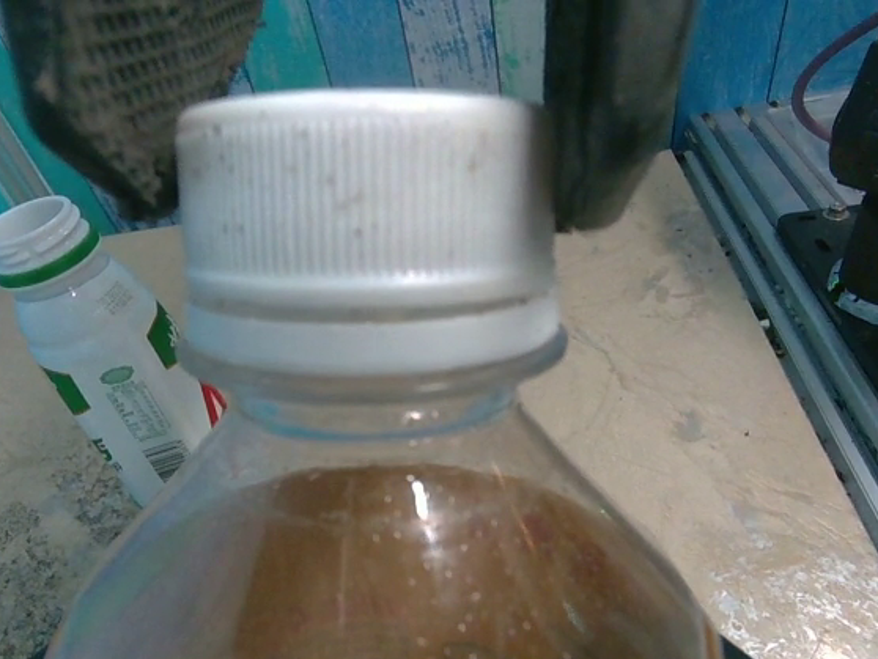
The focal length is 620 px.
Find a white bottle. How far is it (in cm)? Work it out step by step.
Position in the image: (101, 337)
Opposite edges: (49, 375), (156, 302)
Size in the image = sqrt((156 - 49)^2 + (375 - 302)^2) = 130 px
Actual size: about 4.9 cm
Distance from the camera = focal length * actual size / size in the image = 620 * 4.9 / 130 = 23.4 cm
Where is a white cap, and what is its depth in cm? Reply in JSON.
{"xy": [370, 227], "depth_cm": 4.9}
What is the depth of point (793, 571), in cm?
26.6
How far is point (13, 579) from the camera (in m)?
0.360
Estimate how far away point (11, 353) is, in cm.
55.1
